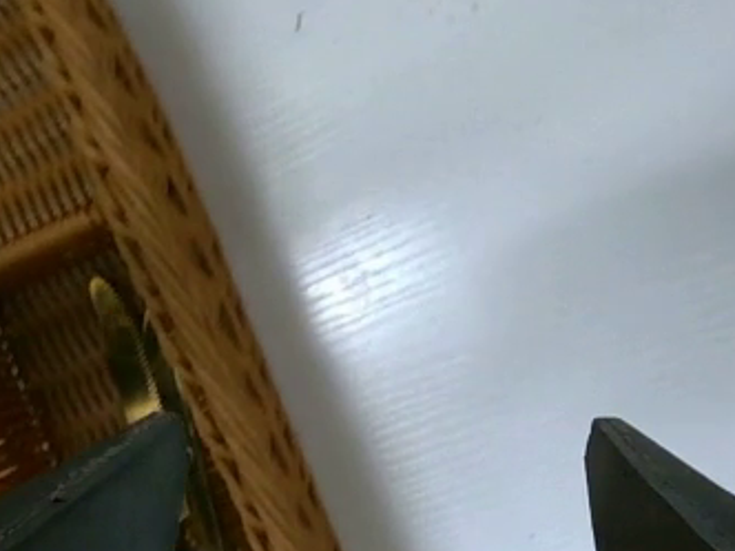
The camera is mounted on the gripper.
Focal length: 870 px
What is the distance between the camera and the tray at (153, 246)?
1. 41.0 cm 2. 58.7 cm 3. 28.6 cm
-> 3
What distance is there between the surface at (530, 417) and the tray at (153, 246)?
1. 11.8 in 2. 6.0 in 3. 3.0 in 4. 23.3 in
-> 2
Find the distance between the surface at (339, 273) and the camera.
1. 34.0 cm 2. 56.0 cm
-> 1
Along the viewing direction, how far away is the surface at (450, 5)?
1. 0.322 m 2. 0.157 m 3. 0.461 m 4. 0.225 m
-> 1
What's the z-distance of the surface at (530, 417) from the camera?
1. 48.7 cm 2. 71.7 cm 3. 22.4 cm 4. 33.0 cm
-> 4
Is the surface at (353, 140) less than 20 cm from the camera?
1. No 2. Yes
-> 1
